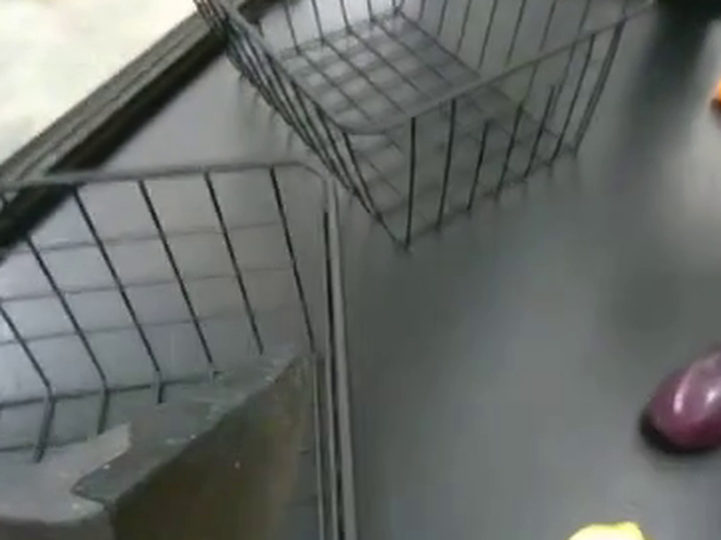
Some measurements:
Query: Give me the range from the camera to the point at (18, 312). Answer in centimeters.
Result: 42.0 centimeters
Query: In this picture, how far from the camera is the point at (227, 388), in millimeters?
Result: 90 millimeters
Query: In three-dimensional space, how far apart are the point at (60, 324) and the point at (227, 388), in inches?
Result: 14.0 inches
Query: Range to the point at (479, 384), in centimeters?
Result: 35.4 centimeters
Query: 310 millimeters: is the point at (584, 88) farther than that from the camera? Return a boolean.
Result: True
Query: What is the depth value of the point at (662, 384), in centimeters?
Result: 31.3 centimeters
